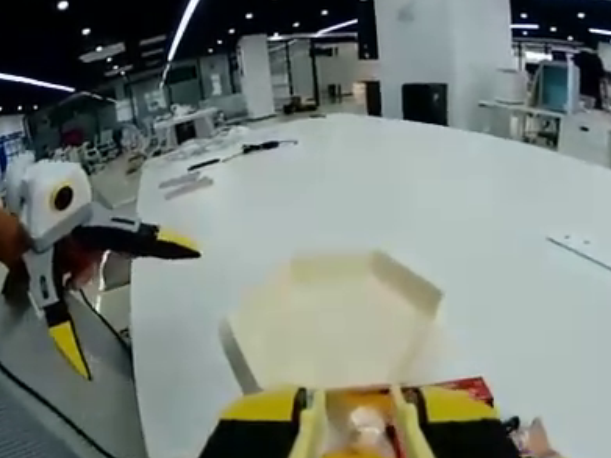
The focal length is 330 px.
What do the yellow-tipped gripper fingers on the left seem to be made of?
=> They seem to be made of plastic or a rubbery material.
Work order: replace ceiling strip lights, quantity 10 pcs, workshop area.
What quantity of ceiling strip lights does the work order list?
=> 10 pcs
Work out how far the table located at 603,347 is from the camera's viewpoint.
=> ~21.0cm
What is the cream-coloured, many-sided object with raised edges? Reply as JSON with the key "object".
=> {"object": "tray"}
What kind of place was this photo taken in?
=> A large indoor workspace
Which is farther from the spot the photo was taken from, the spot located at 330,316 or the spot located at 366,438?
=> the spot located at 330,316
